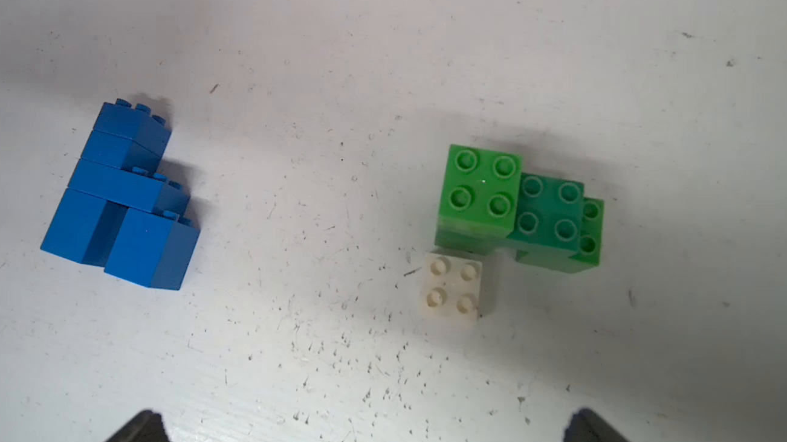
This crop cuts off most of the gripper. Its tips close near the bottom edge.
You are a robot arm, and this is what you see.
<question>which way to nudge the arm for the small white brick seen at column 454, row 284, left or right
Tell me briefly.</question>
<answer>Going by the photo, right.</answer>
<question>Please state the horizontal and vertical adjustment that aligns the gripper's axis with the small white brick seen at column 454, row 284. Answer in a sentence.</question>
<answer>It's 5 cm to the right and 5 cm down.</answer>
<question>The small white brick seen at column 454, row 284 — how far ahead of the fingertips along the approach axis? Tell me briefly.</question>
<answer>Approximately 12 cm.</answer>
